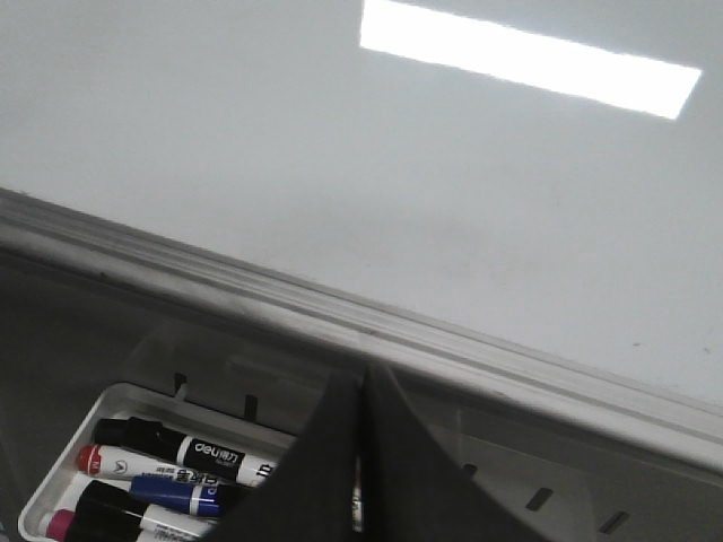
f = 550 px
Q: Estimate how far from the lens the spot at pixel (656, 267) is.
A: Depth: 0.203 m.
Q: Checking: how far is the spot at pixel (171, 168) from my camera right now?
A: It's about 0.208 m away.
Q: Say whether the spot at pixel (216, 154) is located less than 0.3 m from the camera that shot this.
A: yes
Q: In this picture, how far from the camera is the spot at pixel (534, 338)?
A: Its depth is about 0.190 m.
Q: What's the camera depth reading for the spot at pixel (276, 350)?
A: It's about 0.196 m away.
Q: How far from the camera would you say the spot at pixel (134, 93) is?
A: About 0.211 m from the camera.
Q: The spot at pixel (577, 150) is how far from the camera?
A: It's about 0.207 m away.
